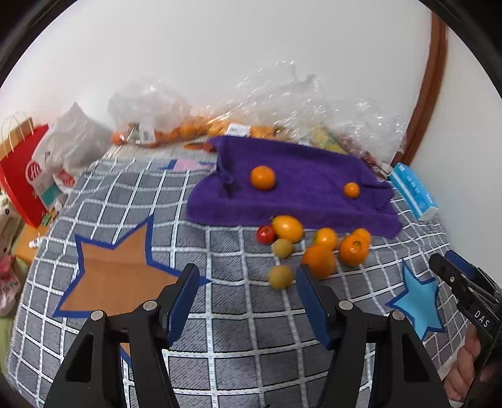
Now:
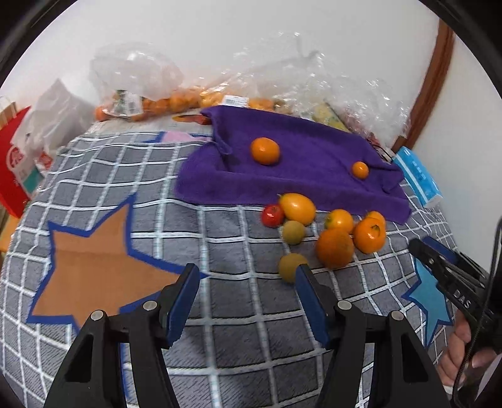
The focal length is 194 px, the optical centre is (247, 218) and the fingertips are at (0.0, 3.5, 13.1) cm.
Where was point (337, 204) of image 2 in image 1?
[327, 222]
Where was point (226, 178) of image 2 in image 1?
[228, 203]
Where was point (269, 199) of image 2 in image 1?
[265, 220]
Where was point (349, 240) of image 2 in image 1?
[332, 255]
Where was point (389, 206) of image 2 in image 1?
[378, 222]
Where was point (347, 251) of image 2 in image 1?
[331, 264]
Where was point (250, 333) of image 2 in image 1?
[242, 327]
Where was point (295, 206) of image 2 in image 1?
[285, 226]
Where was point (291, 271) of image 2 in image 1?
[279, 280]
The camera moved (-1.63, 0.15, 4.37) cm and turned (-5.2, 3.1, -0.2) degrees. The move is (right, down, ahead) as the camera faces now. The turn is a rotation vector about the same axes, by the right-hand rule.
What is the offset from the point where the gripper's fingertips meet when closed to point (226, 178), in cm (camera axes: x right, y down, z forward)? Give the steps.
Same point in image 1: (228, 203)
Lens distortion: small
Without the rotation = (228, 203) rotated by (5.2, -3.1, 0.2) degrees = (217, 185)
Shift in x = 217 - 226 = -9 px, too small to triangulate
Depth ~ 18.9 cm
Right of the camera = (x - centre x) * depth / focal length = (226 - 247) * 18.9 / 194 = -2.0 cm
Down from the camera = (y - centre y) * depth / focal length = (178 - 218) * 18.9 / 194 = -3.9 cm
From the fingertips = (right, down, depth) - fingertips = (-2.0, -3.9, 18.9) - (0.0, 3.5, 13.1) = (-2.0, -7.4, 5.8) cm
Between the fingers? no
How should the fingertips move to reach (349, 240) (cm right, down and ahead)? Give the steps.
Same point in image 1: (332, 255)
Lens distortion: too large to triangulate
Depth ~ 17.4 cm
Right of the camera ~ 10.2 cm
Down from the camera ~ 2.2 cm
From the fingertips = (right, down, depth) - fingertips = (10.2, 2.2, 17.4) - (0.0, 3.5, 13.1) = (10.2, -1.3, 4.3) cm
Between the fingers? no
